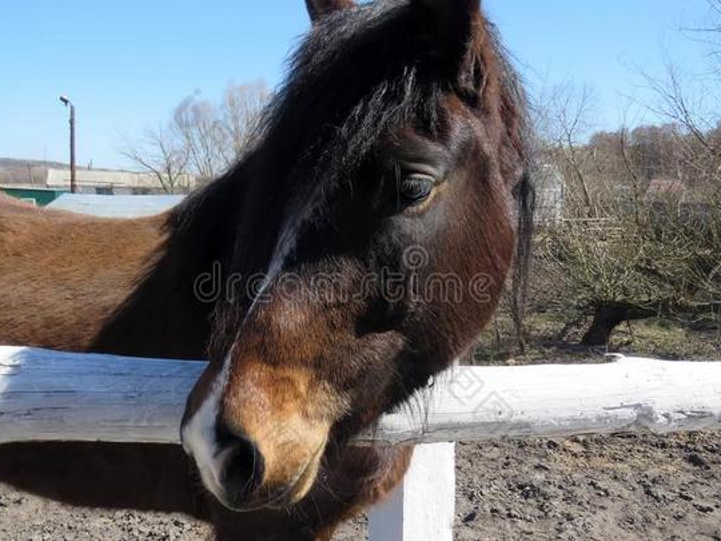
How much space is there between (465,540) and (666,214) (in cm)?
689

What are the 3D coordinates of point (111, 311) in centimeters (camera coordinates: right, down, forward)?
(-101, 17, 238)

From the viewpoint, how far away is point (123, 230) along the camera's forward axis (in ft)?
9.18

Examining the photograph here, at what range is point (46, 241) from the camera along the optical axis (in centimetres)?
277

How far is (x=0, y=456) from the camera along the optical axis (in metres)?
2.48

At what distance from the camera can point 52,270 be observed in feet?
8.51

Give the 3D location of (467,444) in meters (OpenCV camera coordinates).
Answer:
(1.00, 1.61, 5.51)

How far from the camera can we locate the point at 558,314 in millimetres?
11067

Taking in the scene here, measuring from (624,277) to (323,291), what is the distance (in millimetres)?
8818

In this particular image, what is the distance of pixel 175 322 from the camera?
7.29ft

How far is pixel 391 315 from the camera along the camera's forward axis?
5.01ft

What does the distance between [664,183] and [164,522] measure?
27.4ft

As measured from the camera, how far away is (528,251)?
6.88 ft

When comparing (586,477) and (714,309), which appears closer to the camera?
(586,477)

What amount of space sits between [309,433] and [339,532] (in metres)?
3.02

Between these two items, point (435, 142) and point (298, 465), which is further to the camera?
point (435, 142)

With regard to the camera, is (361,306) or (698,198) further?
(698,198)

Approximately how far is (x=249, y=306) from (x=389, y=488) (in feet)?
3.83

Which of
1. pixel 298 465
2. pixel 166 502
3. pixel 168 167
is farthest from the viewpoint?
pixel 168 167

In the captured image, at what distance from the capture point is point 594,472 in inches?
195

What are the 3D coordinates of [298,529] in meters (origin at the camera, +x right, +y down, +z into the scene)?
(-0.22, 0.92, 2.09)

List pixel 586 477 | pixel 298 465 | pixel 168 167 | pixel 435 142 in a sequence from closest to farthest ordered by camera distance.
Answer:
pixel 298 465 < pixel 435 142 < pixel 586 477 < pixel 168 167

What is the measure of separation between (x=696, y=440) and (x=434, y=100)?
5363 mm
